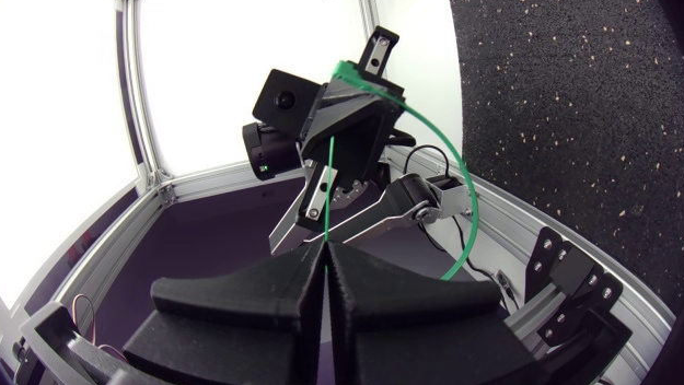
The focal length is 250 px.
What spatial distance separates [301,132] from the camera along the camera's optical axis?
18.5cm

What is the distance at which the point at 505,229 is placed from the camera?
332mm

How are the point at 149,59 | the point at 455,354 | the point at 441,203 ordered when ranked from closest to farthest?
the point at 455,354, the point at 441,203, the point at 149,59

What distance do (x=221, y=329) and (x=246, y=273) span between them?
0.76 inches

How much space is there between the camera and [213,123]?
649mm

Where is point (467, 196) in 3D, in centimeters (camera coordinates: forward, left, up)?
(40.9, -22.7, -0.9)

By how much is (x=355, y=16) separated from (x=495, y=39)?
51.0 centimetres

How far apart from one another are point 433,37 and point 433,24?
2.9 cm

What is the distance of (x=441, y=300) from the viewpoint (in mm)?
39

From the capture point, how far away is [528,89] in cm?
24.6

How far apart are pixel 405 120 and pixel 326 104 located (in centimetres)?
55.9

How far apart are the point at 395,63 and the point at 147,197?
793 millimetres

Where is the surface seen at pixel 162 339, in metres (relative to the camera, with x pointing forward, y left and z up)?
(0.029, 0.030, -0.026)

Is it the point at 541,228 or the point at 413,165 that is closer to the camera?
the point at 541,228

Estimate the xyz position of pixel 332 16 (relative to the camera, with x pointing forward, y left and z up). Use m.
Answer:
(0.609, 0.023, 0.523)

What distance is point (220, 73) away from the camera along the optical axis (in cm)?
59.8

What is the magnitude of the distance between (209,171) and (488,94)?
726 millimetres

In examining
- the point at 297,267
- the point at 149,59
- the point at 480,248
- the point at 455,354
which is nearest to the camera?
the point at 455,354

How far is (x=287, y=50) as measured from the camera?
62.3 centimetres

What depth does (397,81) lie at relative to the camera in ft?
2.06

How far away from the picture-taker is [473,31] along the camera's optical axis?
299 millimetres

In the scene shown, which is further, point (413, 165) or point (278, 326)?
point (413, 165)
